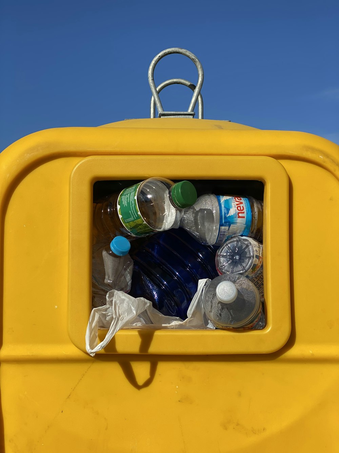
(1) How far is the white plastic bag at pixel <139, 317> away from the galvanized metal loop at pixel <154, 84>? Answer in mm. A rough figure will do.
Solution: ~482 millimetres
(2) Which is at a greater distance from the camera, the white plastic bag or the galvanized metal loop at pixel <154, 84>?
Solution: the galvanized metal loop
(3) Is the camera closer to the blue water jug than to the green bottle cap at pixel <183, 194>?
Solution: nope
(4) What distance separates the green bottle cap at pixel <183, 194> from the clear plastic bottle at pixel <142, 209>? Answer in mm. A rough figure will do.
Solution: ~116 millimetres
